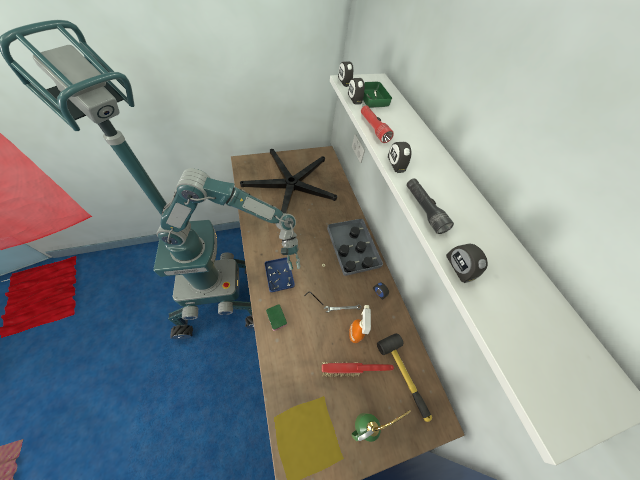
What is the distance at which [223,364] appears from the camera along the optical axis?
5.727 feet

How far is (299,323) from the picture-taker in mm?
1088

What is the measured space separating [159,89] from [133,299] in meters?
1.533

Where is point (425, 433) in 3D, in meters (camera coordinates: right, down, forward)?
(0.393, 0.720, 0.919)

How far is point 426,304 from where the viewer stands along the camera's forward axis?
1039 millimetres

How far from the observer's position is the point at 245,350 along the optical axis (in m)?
1.806

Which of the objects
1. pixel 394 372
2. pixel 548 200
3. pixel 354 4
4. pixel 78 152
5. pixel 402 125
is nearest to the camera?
pixel 548 200

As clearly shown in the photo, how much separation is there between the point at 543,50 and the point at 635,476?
854 millimetres

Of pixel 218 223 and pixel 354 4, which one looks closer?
pixel 354 4

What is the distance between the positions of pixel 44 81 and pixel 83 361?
1.680m

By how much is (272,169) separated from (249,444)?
5.650ft

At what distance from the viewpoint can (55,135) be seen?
4.299 ft

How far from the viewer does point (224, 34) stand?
115.3 cm

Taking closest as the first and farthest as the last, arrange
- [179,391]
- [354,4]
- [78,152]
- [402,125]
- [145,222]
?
[402,125] < [354,4] < [78,152] < [179,391] < [145,222]

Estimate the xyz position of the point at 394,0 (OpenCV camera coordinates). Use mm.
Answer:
(268, -861, 888)

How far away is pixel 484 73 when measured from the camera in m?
0.620

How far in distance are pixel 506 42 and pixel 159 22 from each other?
1.313 m

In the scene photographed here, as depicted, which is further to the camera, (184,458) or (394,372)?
(184,458)

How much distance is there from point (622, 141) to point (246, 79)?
1.469 meters

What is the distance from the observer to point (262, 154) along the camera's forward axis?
1646 mm

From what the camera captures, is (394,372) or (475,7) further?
(394,372)

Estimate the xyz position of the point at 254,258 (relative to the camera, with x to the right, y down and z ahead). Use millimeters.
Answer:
(-327, 92, 1235)

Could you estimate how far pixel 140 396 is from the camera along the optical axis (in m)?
1.606
